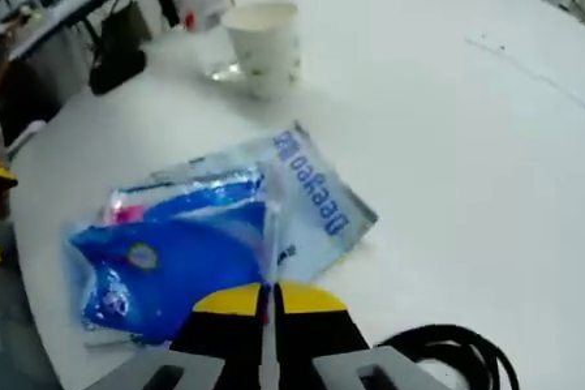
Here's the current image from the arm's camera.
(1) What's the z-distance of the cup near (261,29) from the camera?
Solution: I'd say 0.189 m.
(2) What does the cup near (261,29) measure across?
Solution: Approximately 0.052 m.
